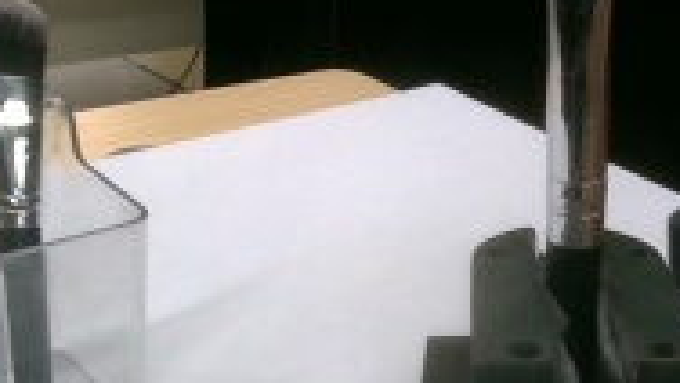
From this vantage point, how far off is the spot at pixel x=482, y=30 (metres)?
I'd say 1.217 m.
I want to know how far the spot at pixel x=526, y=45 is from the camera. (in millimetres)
About 1151 mm from the camera.
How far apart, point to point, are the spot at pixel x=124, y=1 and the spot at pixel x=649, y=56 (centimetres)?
About 111.3 cm apart.
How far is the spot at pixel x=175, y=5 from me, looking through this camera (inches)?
Looks like 70.7 in.
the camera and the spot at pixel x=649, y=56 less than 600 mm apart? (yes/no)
No.
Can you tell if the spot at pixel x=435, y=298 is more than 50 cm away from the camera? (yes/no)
No.
